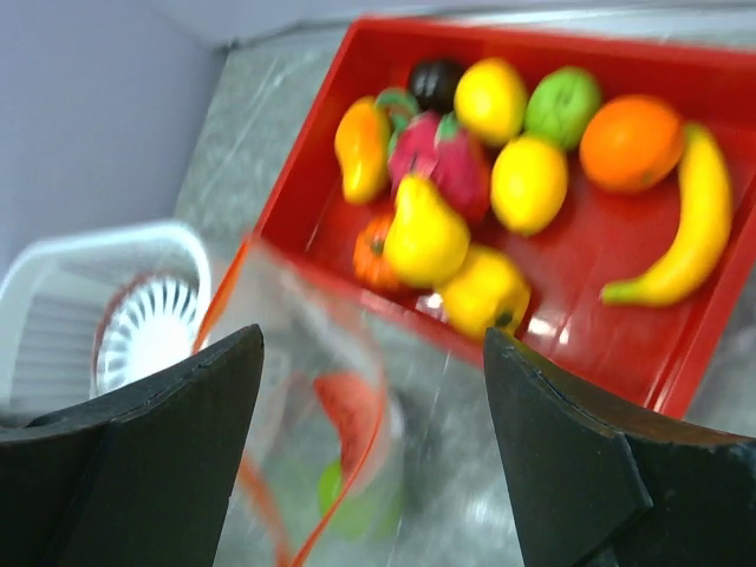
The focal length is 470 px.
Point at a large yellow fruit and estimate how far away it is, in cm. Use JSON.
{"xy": [489, 95], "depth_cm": 43.8}
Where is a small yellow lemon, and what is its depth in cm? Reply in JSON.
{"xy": [528, 176], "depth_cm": 40.1}
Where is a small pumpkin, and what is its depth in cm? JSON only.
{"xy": [373, 271], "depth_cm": 46.5}
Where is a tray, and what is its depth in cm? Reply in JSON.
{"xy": [646, 354], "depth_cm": 38.2}
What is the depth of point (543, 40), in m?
0.404
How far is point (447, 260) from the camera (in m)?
0.390
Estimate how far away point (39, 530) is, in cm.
6.0
